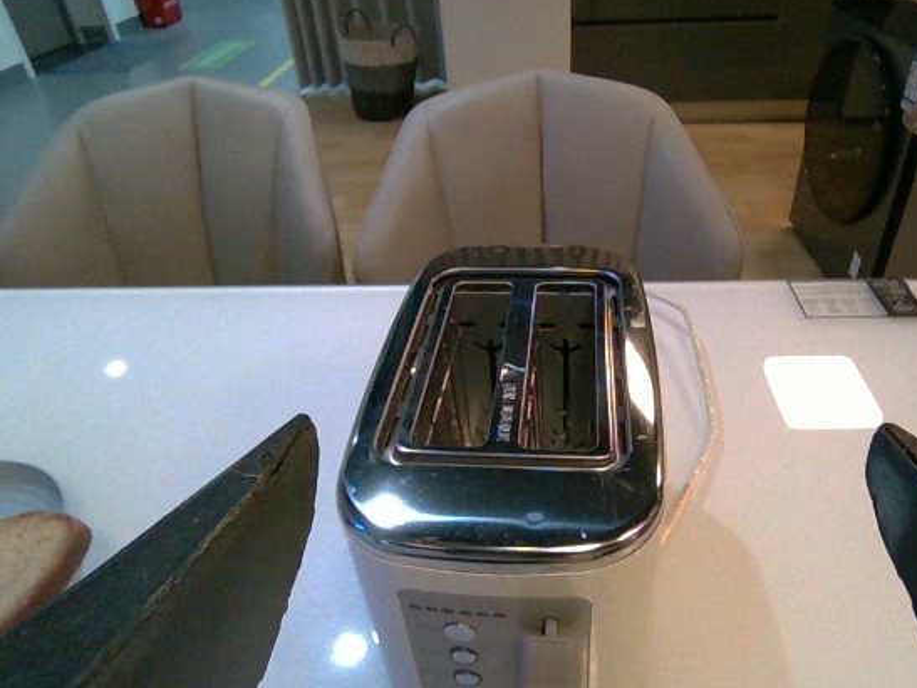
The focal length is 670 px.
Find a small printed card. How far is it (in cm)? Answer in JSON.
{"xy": [822, 297], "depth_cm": 75.1}
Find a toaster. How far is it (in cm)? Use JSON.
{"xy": [500, 477], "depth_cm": 29.6}
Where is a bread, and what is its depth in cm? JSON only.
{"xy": [42, 544], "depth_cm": 40.7}
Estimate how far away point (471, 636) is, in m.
0.30
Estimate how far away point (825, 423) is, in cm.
59.0
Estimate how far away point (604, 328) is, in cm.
39.7
